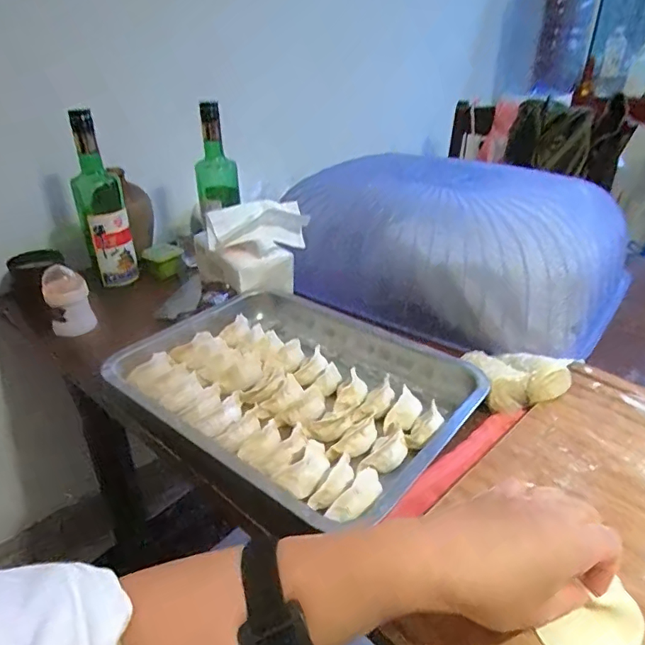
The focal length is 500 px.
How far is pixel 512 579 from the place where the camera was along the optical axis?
0.905ft

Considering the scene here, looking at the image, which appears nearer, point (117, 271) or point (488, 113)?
point (117, 271)

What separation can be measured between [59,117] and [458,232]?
0.545 meters

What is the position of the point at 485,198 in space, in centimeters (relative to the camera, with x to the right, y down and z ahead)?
(22.3, -17.0, 67.6)

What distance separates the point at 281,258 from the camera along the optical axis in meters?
0.718

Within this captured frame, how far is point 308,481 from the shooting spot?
43.4cm

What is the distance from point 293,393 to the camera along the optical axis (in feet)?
1.740

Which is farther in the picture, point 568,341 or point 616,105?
point 616,105

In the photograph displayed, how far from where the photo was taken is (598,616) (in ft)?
1.048

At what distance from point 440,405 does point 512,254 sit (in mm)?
199

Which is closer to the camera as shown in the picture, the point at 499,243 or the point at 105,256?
the point at 499,243

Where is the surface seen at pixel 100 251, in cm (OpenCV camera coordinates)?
(-33.3, -10.7, 74.3)

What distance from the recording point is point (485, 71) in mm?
1798

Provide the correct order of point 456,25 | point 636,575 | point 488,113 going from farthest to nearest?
point 456,25 > point 488,113 > point 636,575

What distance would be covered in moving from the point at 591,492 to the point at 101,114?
70.7 centimetres

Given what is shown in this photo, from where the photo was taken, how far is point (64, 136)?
0.723m

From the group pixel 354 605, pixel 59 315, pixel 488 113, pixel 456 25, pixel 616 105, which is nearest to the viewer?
pixel 354 605

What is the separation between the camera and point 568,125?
115.6cm

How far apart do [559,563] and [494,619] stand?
50 millimetres

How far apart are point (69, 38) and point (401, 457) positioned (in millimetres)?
461

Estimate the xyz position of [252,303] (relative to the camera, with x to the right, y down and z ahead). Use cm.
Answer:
(-9.9, -2.8, 70.1)

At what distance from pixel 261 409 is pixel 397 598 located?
271 mm

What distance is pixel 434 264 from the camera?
0.623m
